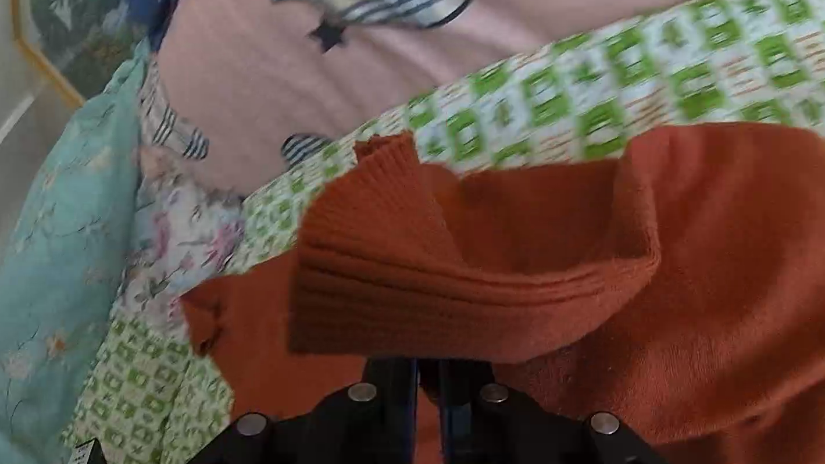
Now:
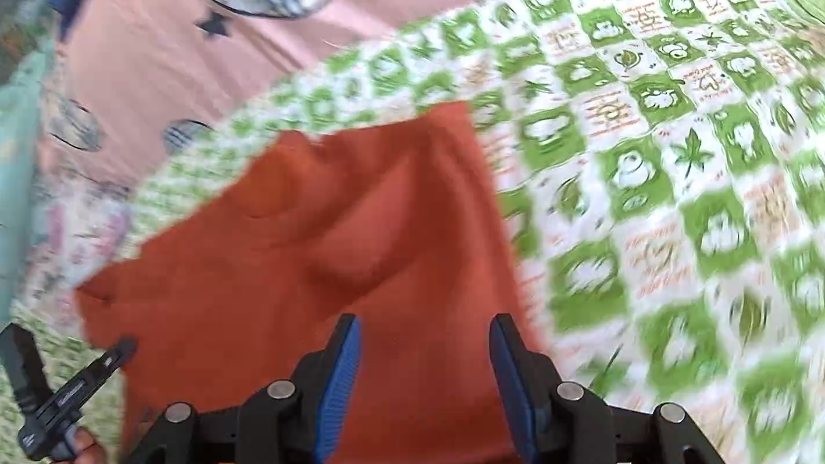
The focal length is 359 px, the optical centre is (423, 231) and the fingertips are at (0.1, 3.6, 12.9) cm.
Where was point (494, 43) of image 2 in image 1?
[665, 71]
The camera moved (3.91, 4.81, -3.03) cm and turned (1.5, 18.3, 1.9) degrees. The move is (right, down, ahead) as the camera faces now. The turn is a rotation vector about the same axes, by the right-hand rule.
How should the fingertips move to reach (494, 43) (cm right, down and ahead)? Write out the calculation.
Match in image 1: (665, 71)
Lens distortion: too large to triangulate
Depth ≈ 27.4 cm
Right of the camera ≈ 6.1 cm
Down from the camera ≈ -16.2 cm
Offset = (right, down, depth) − fingertips = (6.1, -16.2, 27.4) − (0.1, 3.6, 12.9) = (6.0, -19.8, 14.5) cm
Between the fingers? no
